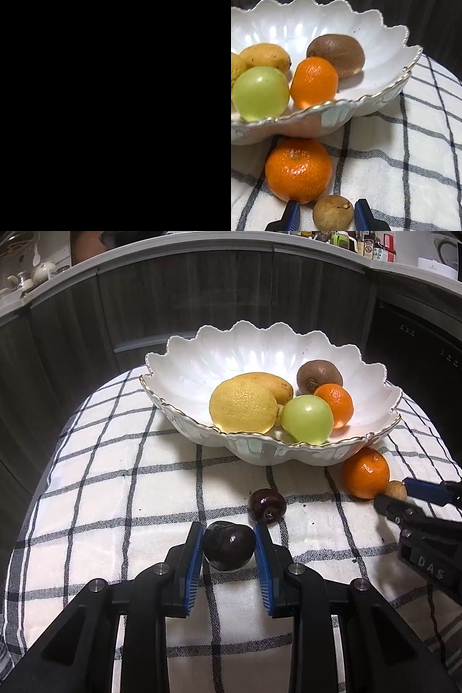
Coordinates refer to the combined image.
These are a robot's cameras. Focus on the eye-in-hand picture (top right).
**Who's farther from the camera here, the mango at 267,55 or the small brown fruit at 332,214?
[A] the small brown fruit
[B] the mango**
B

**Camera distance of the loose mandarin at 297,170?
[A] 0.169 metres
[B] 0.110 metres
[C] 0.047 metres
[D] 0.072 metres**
B

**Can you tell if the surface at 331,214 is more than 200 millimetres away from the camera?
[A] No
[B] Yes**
A

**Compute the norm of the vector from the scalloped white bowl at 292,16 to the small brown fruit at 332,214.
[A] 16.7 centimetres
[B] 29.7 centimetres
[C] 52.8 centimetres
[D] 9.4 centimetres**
B

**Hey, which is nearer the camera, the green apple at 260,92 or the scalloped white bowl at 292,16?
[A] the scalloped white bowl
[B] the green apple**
B

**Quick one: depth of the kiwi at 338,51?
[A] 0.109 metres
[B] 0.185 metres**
B

